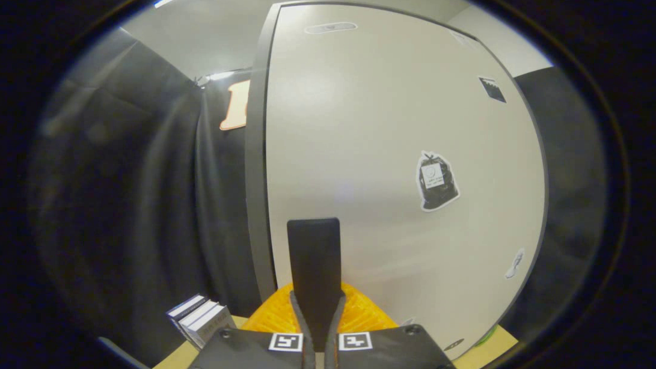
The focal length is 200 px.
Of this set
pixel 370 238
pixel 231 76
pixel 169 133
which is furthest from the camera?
pixel 231 76

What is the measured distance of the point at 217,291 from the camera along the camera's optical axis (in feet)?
2.054

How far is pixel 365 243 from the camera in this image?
5.54 inches

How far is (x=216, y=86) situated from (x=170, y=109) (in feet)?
1.016

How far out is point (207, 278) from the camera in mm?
631

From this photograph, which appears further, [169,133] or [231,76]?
[231,76]

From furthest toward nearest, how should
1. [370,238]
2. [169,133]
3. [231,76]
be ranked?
[231,76], [169,133], [370,238]

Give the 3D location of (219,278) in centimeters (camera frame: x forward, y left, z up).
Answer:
(63.7, 45.3, -43.9)

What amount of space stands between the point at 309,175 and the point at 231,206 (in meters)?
0.670

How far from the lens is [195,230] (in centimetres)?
66.0

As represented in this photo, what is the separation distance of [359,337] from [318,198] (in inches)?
4.24

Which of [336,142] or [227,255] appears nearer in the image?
[336,142]

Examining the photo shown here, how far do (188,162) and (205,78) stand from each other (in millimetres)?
648

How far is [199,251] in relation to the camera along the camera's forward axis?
0.646m

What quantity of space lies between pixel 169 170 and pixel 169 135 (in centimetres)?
18.0

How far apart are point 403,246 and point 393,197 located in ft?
0.149

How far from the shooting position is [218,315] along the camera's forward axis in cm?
25.7

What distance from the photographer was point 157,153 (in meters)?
0.556

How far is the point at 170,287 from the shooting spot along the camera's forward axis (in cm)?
47.1

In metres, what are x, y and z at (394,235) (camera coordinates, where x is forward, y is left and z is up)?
(0.141, -0.052, -0.045)

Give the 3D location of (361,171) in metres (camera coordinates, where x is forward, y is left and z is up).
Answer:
(0.145, -0.025, 0.011)

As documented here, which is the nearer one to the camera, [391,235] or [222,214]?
[391,235]

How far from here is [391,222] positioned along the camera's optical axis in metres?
0.142
